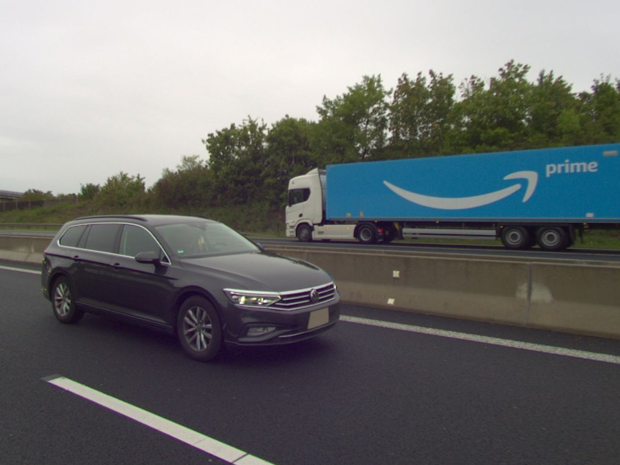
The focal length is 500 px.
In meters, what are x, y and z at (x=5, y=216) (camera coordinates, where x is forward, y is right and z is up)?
(71.07, -46.12, 2.25)

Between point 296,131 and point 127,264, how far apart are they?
36.2 meters

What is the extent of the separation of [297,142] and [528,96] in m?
17.3

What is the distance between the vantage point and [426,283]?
24.8 feet

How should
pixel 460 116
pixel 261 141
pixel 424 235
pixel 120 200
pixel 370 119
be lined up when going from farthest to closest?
pixel 120 200 > pixel 261 141 > pixel 370 119 > pixel 460 116 > pixel 424 235

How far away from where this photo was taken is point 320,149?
119 feet

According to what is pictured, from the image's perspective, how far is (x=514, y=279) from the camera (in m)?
6.97

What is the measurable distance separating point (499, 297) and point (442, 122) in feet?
108

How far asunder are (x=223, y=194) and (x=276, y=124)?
844 cm

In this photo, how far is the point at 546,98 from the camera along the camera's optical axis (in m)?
32.7

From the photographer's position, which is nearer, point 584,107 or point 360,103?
point 584,107

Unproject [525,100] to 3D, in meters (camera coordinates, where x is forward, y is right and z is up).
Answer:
(31.52, 12.82, 7.76)

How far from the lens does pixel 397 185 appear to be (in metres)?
24.5

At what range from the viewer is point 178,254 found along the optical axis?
24.1 ft

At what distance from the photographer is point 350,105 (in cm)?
3580

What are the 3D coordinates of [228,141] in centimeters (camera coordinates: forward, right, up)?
(4347, -721, 784)

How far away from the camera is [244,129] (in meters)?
44.3

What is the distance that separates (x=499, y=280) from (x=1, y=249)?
15.7m

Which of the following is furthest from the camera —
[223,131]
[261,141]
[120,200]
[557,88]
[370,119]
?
[120,200]

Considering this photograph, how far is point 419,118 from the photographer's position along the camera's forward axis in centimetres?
3439

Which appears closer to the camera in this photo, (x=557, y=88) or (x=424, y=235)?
(x=424, y=235)

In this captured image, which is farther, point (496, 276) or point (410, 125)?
point (410, 125)

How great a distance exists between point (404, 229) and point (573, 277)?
17.9 m
